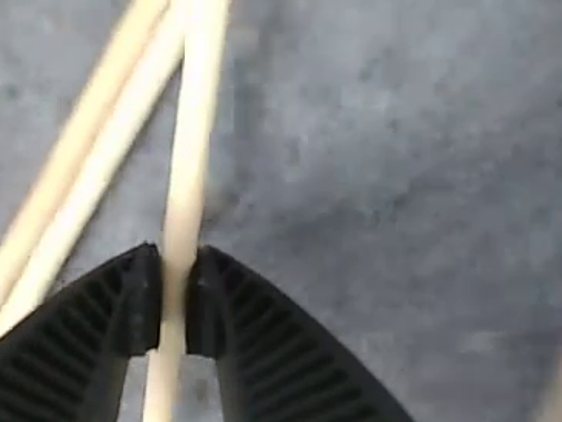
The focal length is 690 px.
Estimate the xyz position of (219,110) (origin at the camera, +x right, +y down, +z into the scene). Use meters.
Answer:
(-0.010, -0.017, 0.116)

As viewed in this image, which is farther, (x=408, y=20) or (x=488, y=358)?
(x=488, y=358)

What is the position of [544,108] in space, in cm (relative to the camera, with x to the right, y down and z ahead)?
(4.5, -1.8, 12.3)

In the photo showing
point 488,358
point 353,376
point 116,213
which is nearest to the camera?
point 353,376

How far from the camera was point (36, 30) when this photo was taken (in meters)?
0.106

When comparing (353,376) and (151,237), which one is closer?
(353,376)

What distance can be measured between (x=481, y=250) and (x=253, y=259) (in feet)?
0.139

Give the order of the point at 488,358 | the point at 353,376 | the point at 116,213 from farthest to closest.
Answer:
the point at 488,358 > the point at 116,213 > the point at 353,376

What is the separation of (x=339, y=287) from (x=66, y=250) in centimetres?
5.1

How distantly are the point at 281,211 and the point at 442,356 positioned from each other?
45 mm

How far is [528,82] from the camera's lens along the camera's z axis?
0.121m

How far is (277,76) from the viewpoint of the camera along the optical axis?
11.4 centimetres

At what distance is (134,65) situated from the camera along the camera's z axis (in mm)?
110

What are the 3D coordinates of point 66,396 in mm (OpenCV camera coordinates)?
(-28, 25, 92)

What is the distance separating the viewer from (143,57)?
0.109 m

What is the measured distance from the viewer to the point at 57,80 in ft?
0.362

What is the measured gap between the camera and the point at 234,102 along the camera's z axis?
0.379ft

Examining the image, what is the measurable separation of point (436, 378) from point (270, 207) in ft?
0.166

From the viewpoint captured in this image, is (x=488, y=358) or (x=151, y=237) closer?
(x=151, y=237)

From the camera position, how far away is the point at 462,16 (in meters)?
0.114

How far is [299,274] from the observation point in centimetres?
13.1

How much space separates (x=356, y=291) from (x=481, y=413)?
0.039 metres

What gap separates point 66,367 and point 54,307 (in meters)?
0.011
